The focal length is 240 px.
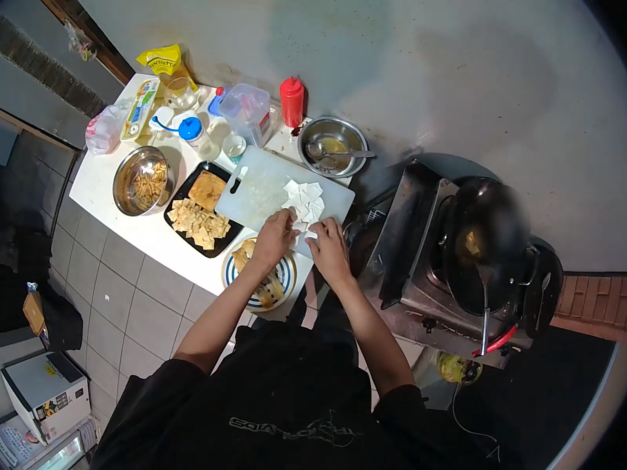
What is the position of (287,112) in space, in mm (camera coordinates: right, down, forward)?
(-66, -341, 607)

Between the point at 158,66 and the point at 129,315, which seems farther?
the point at 129,315

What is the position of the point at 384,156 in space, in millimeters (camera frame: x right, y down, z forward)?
(234, -254, 737)

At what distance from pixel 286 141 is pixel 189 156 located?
0.306 meters

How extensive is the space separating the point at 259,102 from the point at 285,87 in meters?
0.078

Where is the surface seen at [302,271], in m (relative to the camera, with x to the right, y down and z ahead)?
(-0.030, 0.098, 0.653)

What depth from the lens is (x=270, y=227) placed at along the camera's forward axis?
48.9 cm

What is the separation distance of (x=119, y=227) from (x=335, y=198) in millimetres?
695

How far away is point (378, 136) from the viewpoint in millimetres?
634

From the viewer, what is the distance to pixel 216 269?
617 mm

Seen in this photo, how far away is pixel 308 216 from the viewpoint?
566mm

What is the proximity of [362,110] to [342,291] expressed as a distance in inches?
17.69

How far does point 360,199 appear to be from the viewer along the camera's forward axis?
47.63 inches

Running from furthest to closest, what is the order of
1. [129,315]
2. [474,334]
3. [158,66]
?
[129,315], [474,334], [158,66]

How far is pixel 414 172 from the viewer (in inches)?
28.57

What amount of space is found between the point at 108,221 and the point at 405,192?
969 mm

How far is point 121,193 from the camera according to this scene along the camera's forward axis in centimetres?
56.4

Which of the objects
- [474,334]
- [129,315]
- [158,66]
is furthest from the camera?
[129,315]

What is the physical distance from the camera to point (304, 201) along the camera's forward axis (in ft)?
1.863

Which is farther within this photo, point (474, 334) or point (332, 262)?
point (474, 334)

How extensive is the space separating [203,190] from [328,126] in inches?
15.26

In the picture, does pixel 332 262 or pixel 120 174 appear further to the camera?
pixel 120 174

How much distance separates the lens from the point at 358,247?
1117mm
